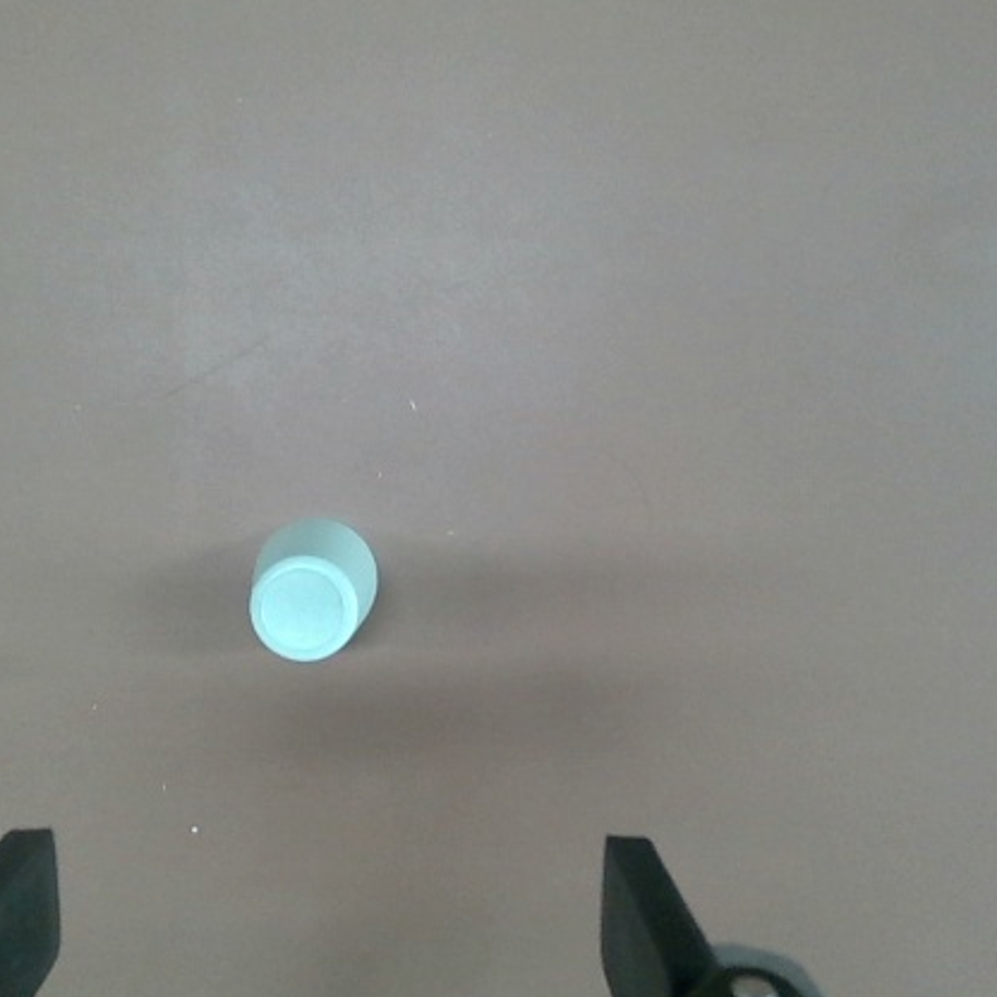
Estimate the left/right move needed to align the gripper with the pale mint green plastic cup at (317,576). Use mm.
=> left: 30
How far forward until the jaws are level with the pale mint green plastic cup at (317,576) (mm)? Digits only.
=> 318
